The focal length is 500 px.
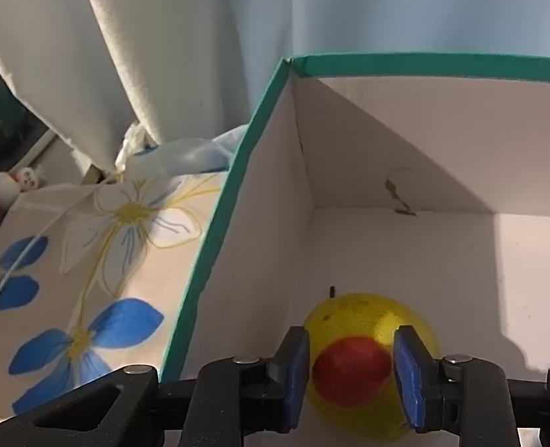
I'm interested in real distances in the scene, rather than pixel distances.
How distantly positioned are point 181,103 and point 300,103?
16.3cm

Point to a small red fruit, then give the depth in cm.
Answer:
[350, 379], 15.8 cm

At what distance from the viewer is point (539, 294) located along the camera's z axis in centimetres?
23.3

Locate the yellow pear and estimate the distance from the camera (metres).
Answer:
[380,317], 0.186 metres

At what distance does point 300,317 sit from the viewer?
0.253 metres

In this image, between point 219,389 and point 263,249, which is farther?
point 263,249

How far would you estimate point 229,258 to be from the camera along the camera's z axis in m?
0.175

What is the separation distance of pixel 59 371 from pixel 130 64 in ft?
0.696

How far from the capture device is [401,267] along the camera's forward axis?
0.264 meters

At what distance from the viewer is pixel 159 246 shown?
0.311 meters

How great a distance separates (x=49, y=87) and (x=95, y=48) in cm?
5.0

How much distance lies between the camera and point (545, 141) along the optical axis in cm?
22.2

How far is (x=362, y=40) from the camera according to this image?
1.130 ft

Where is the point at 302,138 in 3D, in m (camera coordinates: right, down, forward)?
(0.014, -0.045, 0.259)

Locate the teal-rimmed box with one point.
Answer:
(538, 72)

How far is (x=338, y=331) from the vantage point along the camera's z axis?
18.9 centimetres

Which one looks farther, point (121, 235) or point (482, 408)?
point (121, 235)

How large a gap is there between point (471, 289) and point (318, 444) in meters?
0.114

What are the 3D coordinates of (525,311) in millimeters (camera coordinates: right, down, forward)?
(128, 46, 230)

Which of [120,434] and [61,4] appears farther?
[61,4]
